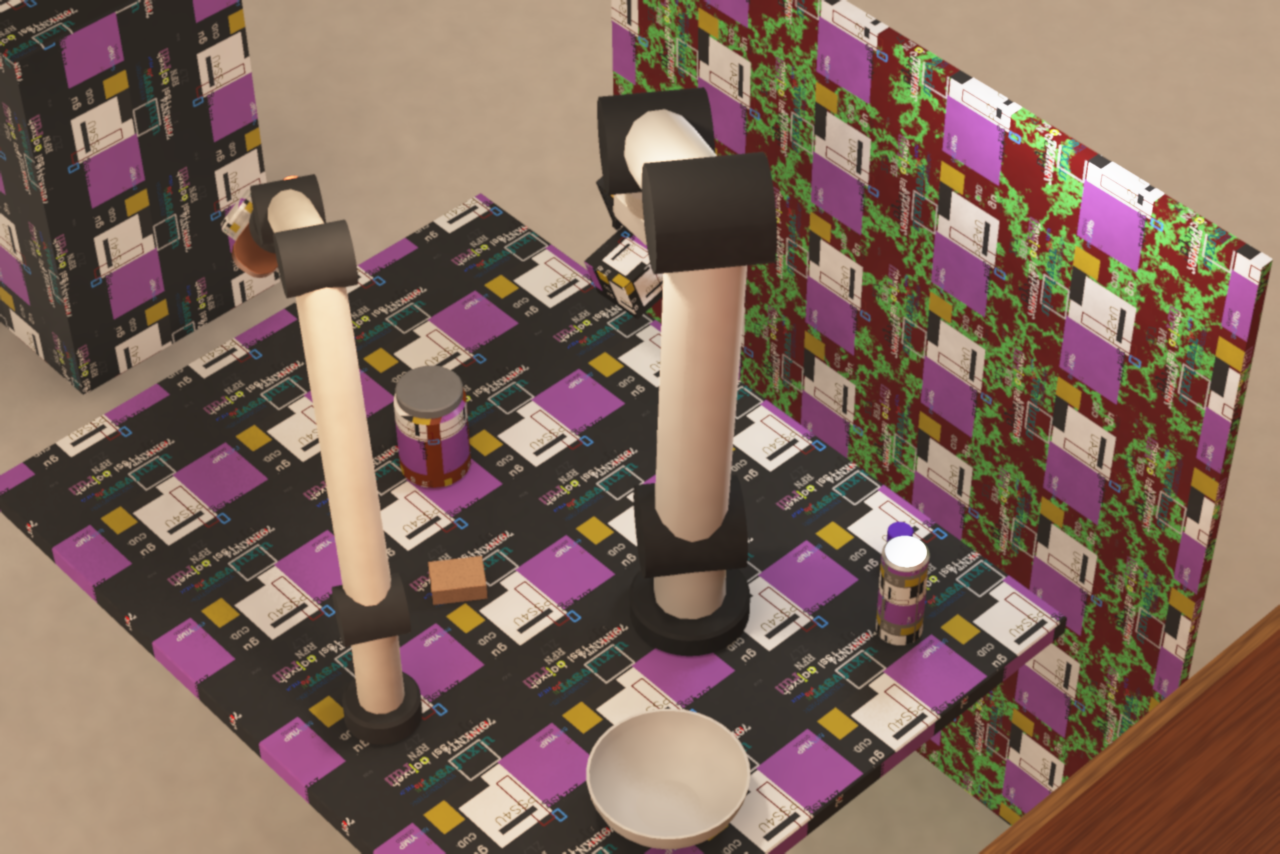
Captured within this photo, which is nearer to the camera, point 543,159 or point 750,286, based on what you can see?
point 750,286

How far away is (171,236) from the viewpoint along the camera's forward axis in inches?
182.21

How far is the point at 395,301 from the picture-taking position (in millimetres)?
3604

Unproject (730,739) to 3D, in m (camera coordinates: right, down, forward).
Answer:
(0.098, 0.338, 3.020)

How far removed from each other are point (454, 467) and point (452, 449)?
3.1 centimetres

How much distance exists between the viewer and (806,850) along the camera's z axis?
4.014 metres

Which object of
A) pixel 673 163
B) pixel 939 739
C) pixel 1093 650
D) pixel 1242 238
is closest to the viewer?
pixel 673 163

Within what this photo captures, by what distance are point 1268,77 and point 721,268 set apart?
287.3cm

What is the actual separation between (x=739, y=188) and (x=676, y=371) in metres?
0.273

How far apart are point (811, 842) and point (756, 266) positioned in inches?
33.44

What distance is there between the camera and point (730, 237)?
2.611 m

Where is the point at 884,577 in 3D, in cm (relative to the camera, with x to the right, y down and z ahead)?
(27.3, 16.8, 311.8)

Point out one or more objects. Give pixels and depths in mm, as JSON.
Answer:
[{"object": "bowl", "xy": [668, 777], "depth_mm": 3050}, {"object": "box", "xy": [457, 580], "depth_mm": 3229}]

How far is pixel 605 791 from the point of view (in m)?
3.014

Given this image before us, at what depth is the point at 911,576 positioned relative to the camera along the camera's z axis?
309.8cm

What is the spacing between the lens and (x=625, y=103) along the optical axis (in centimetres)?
297.0

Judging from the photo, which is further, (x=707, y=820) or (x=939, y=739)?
(x=939, y=739)

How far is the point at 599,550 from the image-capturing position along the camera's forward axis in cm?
329.4
